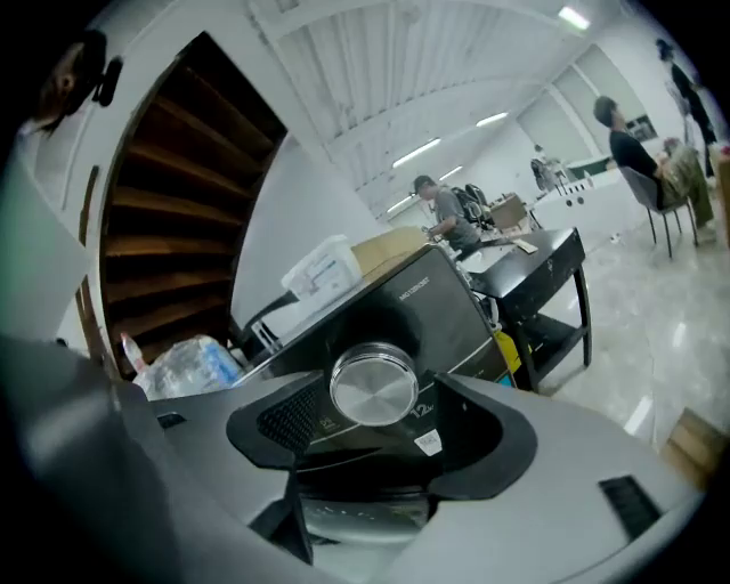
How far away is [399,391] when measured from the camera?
108mm

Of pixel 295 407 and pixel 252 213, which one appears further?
pixel 252 213

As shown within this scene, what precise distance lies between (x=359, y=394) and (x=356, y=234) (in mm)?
1665

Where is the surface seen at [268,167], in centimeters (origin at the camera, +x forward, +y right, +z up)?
(131.1, -100.2, 120.2)

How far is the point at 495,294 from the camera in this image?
1.737ft

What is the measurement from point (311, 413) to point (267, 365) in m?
0.078

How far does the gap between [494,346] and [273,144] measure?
2114 mm

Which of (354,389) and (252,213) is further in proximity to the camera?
(252,213)

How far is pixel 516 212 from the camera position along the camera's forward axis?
3.020 metres

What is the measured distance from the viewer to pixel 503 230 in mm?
3673

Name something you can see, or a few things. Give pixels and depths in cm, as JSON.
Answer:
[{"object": "silver dial", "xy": [373, 384], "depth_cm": 10.9}]

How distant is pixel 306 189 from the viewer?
4.866 feet

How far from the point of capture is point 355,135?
1942 mm

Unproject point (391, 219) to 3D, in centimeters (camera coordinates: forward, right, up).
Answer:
(576.4, 70.6, 250.0)

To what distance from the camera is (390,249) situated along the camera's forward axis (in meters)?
0.928

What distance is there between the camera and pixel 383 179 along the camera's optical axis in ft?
12.715

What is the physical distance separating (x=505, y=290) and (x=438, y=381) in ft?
1.994

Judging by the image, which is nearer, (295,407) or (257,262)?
(295,407)
